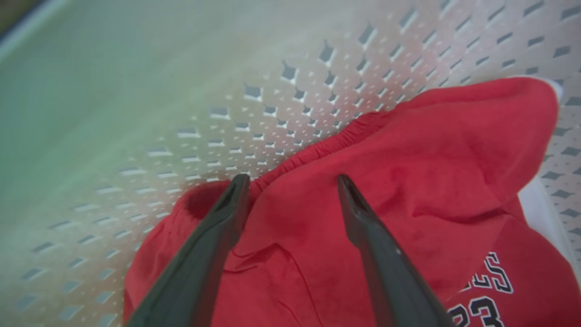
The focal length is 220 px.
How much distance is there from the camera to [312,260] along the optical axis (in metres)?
0.165

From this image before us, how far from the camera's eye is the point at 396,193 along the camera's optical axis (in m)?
0.145

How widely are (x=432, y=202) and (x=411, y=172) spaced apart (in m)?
0.025

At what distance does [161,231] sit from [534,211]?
0.238m

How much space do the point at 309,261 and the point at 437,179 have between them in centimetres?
10.5

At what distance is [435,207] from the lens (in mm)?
144

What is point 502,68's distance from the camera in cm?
12.0

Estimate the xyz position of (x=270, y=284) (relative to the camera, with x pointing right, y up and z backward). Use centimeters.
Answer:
(-1.6, -8.5, -16.7)

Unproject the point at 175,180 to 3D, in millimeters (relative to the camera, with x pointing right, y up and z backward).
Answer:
(-56, -3, -105)

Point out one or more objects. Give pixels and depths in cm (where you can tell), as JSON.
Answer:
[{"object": "basket wall", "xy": [272, 113]}, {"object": "clothing", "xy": [408, 172], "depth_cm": 14.1}]

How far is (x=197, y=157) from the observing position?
9.9 centimetres

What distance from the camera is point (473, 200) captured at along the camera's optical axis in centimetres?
14.1

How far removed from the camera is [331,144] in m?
0.150

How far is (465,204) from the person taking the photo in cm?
14.2

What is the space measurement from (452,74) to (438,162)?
5.2cm
